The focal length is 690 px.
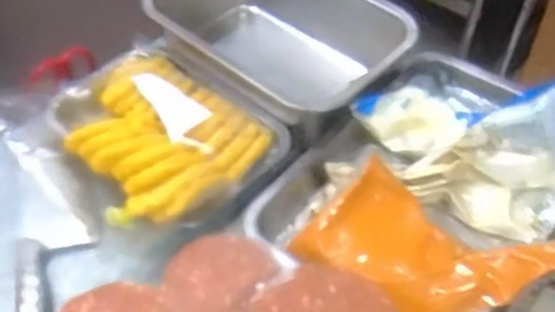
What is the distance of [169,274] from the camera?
0.619 m

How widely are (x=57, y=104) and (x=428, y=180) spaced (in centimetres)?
43.0

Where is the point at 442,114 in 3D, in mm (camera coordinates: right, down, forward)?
(175, -45, 735)

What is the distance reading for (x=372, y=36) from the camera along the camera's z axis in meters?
0.918

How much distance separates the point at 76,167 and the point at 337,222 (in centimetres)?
30.6

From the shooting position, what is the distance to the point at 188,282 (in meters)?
0.603

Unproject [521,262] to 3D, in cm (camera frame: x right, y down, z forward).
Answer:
(21.4, 9.4, 61.6)

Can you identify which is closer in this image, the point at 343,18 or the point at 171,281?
the point at 171,281

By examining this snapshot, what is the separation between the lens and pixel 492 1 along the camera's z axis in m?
1.707

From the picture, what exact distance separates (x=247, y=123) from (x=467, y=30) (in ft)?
3.923

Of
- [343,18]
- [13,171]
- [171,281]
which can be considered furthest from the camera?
[343,18]

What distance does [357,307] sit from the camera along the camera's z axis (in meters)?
0.522

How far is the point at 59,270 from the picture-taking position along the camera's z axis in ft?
2.251

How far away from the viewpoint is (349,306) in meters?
0.523

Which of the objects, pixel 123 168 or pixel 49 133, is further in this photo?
pixel 49 133

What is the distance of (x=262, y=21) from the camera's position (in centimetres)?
95.1

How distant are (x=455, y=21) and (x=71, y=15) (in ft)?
3.513

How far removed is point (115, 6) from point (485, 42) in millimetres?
961

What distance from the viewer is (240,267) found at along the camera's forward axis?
0.610 metres

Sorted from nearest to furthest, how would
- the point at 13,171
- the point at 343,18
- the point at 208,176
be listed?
the point at 208,176, the point at 13,171, the point at 343,18

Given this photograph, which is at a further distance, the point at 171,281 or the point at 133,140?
the point at 133,140

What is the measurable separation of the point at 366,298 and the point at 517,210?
24.9cm

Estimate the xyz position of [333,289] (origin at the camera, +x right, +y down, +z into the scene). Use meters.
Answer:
(0.043, 0.102, 0.531)
